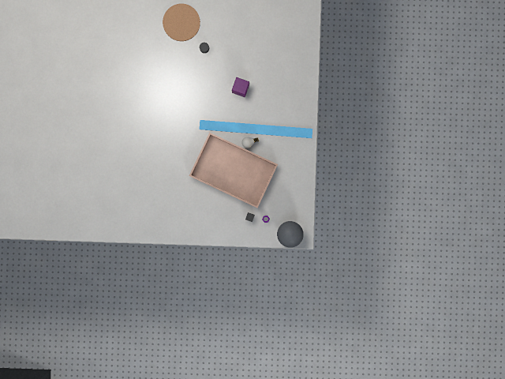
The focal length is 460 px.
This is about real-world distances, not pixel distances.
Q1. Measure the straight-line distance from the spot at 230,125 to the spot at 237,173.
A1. 114 millimetres.

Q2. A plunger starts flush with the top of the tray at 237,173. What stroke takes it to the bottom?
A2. 17 millimetres.

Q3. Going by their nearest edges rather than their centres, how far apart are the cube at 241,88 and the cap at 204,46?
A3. 96 millimetres.

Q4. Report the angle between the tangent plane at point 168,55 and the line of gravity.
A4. 90 deg.

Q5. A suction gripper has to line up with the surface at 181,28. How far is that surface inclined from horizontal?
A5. 0 deg.

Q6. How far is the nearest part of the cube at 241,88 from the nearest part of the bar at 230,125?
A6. 61 millimetres.

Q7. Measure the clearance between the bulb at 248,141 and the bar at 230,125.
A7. 11 millimetres.

